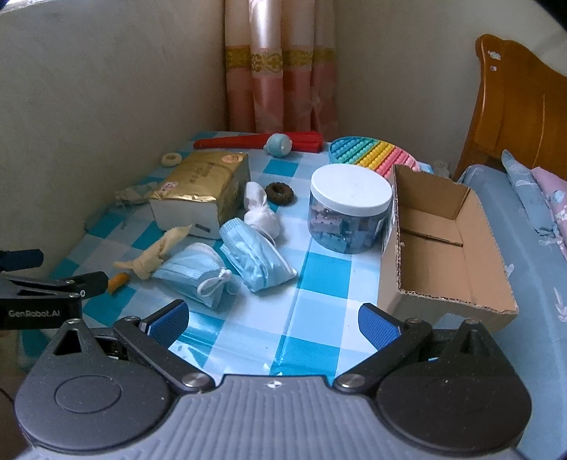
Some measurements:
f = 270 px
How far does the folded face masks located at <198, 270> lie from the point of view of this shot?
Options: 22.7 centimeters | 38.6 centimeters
22.7 centimeters
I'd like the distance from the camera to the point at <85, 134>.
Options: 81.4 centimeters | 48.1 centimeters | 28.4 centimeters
28.4 centimeters
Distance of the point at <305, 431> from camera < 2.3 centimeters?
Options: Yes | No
No
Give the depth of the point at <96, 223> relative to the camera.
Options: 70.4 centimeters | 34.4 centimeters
34.4 centimeters
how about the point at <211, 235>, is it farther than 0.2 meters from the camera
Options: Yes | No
Yes
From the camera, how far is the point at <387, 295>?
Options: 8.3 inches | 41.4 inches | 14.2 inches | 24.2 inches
8.3 inches
